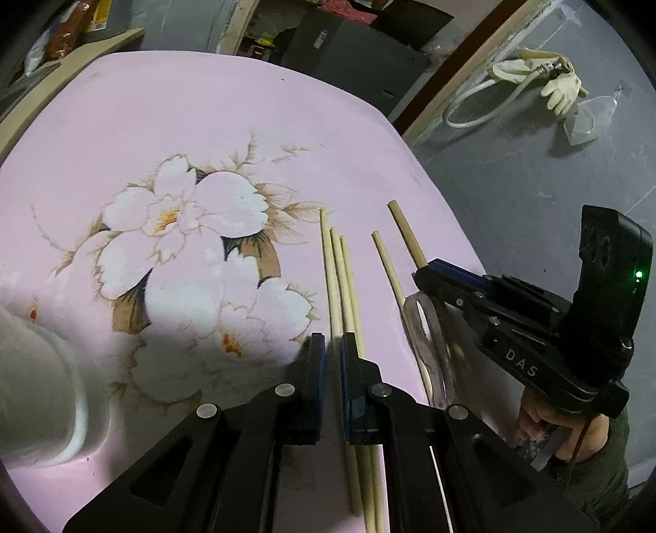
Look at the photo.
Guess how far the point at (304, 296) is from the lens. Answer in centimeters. About 13.1 cm.
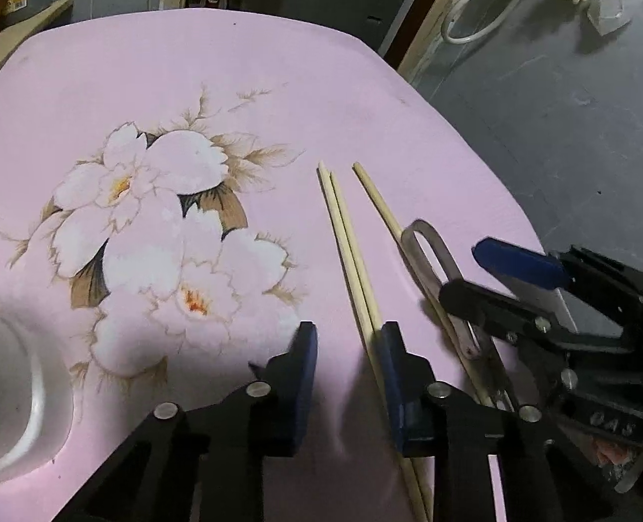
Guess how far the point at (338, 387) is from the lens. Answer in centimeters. About 11.5 cm.
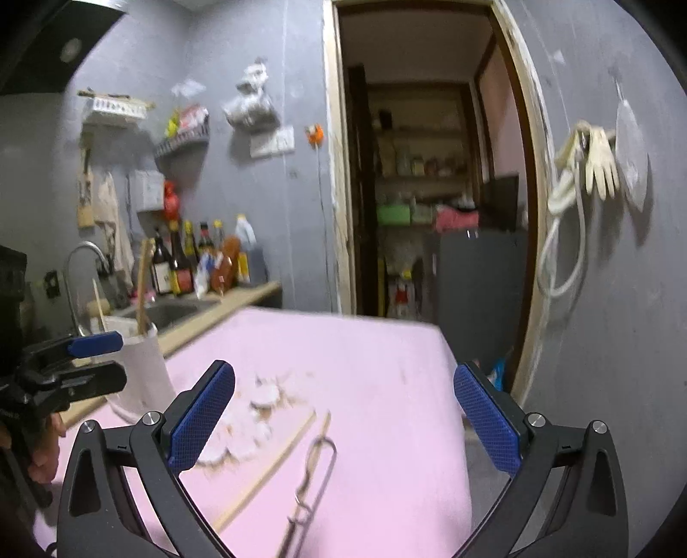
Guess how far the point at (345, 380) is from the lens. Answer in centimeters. About 35.5 cm.
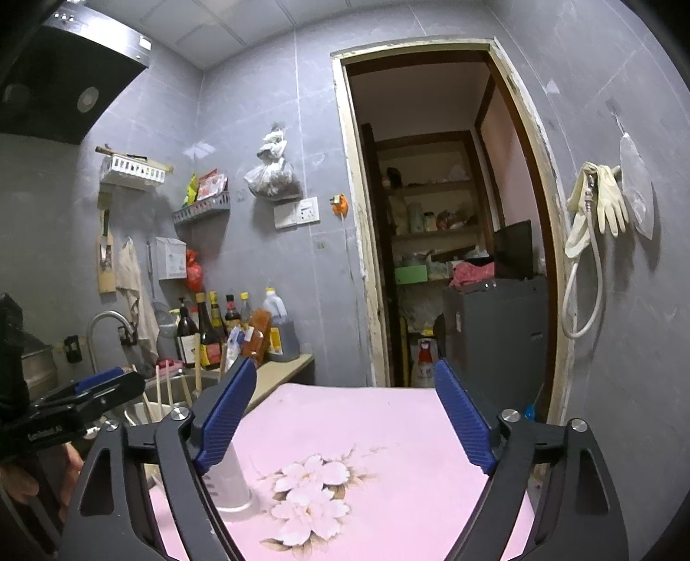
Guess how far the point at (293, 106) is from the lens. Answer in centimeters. About 89.4 cm.
